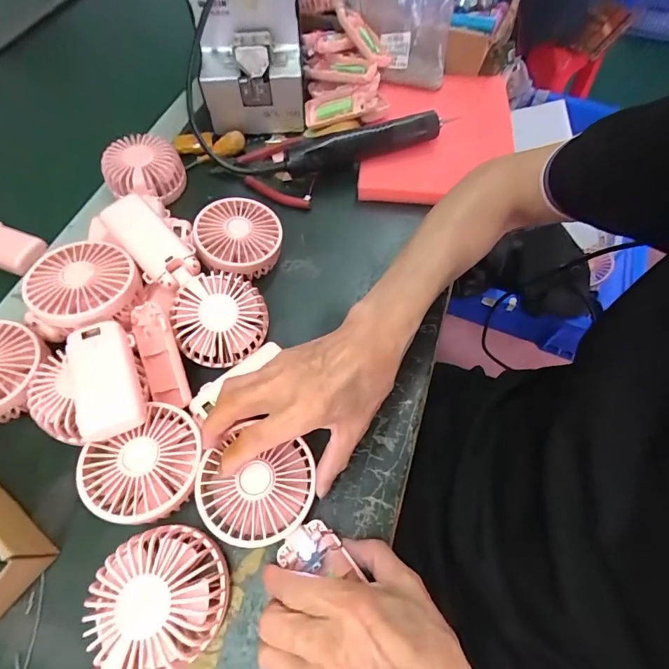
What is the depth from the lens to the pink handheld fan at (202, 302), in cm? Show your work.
Edges: (131, 193), (238, 364)
Physical size across the line of sight ≈ 18.8 cm
Size in pixels = sqrt((238 - 131)^2 + (364 - 193)^2) = 202 px
Focal length ≈ 390 px
Distance = focal length * physical size / size in pixels = 390 * 18.8 / 202 = 36.3 cm
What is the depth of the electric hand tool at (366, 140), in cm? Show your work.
Edges: (284, 159), (449, 121)
Physical size across the line of sight ≈ 21.3 cm
Size in pixels = sqrt((449 - 284)^2 + (159 - 121)^2) = 169 px
Distance = focal length * physical size / size in pixels = 390 * 21.3 / 169 = 49.2 cm
